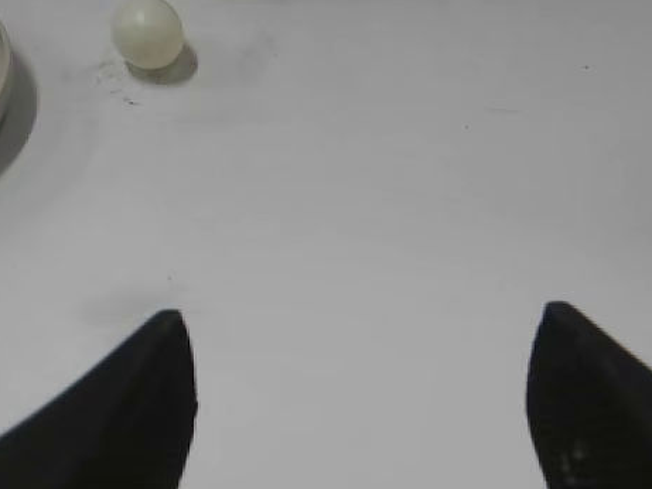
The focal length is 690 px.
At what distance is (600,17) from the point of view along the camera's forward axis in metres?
0.555

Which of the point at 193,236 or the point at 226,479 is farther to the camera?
the point at 193,236

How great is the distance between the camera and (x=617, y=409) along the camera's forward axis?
0.279ft

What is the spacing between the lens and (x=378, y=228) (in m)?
0.435

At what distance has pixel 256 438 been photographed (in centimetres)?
35.7

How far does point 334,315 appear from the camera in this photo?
39.8cm

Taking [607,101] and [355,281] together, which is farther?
[607,101]

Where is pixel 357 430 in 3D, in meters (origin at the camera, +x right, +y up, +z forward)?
(0.016, -0.094, 0.357)

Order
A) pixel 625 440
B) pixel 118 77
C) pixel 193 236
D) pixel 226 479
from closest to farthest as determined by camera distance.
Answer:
pixel 625 440 → pixel 226 479 → pixel 193 236 → pixel 118 77

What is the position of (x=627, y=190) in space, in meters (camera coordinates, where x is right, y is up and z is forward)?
(0.198, 0.036, 0.446)

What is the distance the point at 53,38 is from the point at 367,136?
0.261m

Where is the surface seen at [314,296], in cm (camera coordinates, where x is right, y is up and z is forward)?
(-0.6, -3.0, 40.6)

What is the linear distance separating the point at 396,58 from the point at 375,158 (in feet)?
0.354

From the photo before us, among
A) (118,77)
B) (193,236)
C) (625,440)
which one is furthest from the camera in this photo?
(118,77)

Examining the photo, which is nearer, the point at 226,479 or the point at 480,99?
the point at 226,479

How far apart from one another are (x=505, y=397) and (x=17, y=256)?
0.295 metres

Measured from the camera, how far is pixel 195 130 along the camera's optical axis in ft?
1.606

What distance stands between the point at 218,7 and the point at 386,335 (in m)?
0.330

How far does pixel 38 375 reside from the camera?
1.263 ft

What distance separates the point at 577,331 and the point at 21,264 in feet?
1.279

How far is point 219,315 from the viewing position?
401 millimetres

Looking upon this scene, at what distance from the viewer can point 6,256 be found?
1.416 ft

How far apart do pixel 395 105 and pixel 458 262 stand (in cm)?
14.3
